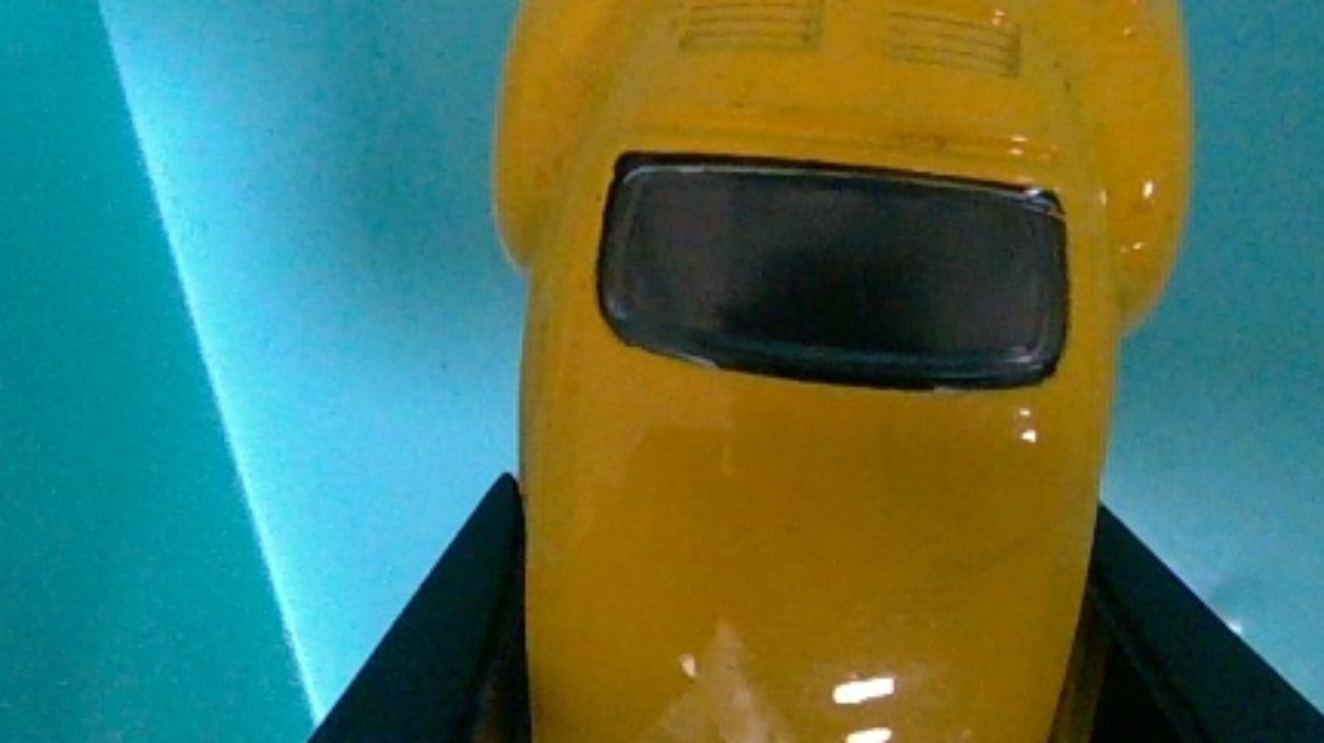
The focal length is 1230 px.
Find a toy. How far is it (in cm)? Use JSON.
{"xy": [846, 136], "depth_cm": 7.0}
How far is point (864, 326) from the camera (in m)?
0.07
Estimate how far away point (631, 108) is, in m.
0.07
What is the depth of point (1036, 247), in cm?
6.9
